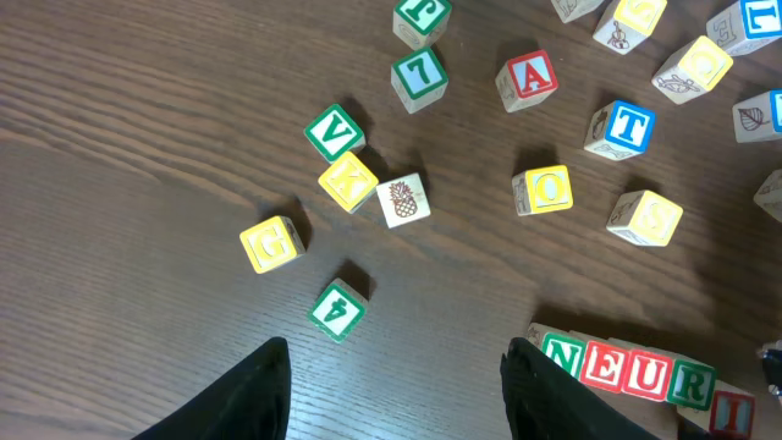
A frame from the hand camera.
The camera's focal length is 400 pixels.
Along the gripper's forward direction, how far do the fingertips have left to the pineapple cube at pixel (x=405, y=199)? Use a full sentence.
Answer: Counting only the direction the gripper points, the pineapple cube at pixel (x=405, y=199) is ahead of the jaw tips by 6.9 in.
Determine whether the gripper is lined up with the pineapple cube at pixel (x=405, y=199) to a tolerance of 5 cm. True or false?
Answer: true
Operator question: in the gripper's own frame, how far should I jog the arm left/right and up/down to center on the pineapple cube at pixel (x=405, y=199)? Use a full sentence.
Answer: The gripper should go 0.3 in to the right and 1.3 in down.
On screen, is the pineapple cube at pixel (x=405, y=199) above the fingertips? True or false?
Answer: True.
